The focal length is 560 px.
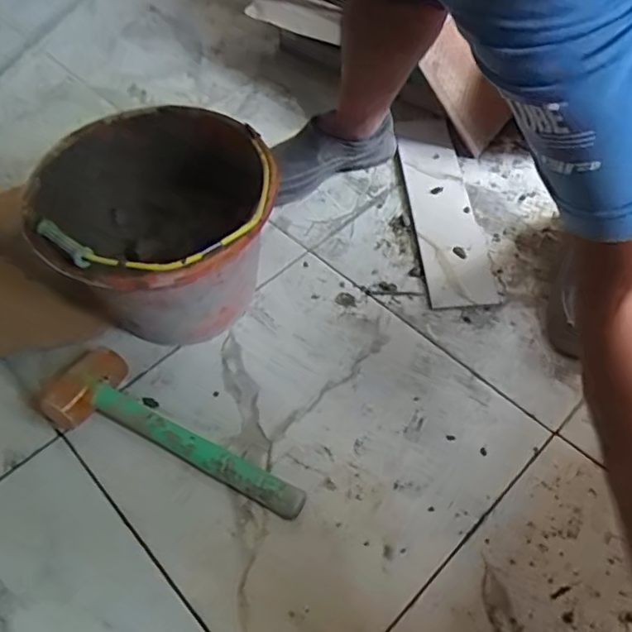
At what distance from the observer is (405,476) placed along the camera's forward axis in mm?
612

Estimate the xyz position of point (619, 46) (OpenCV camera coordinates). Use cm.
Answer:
(12.9, -11.5, 23.9)

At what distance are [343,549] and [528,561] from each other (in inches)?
7.19

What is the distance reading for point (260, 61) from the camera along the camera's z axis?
1113 mm

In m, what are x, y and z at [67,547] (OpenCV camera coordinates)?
(-0.262, 0.244, 0.592)

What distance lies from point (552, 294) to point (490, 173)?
0.257 meters

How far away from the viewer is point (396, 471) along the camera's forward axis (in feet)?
2.019

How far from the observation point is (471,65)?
2.892 ft

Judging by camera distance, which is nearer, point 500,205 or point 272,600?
point 272,600

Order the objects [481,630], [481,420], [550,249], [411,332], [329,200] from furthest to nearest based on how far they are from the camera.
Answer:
1. [329,200]
2. [550,249]
3. [411,332]
4. [481,420]
5. [481,630]

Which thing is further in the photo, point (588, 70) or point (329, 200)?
point (329, 200)

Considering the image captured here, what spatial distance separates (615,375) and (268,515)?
1.265 ft

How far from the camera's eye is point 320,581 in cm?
55.3

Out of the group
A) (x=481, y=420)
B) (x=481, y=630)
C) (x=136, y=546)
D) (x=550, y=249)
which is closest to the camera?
(x=481, y=630)

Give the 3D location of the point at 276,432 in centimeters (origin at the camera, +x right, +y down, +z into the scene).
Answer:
(-4.5, 13.4, 64.8)

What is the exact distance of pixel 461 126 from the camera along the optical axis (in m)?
0.901

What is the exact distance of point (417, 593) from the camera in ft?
1.787

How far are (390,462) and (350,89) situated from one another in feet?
1.545

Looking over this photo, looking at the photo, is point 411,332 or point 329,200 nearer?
point 411,332

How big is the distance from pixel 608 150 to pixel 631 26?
52mm

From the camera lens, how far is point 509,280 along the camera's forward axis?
762mm

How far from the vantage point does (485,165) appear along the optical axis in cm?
90.5

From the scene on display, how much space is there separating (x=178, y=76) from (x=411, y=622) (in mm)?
1027
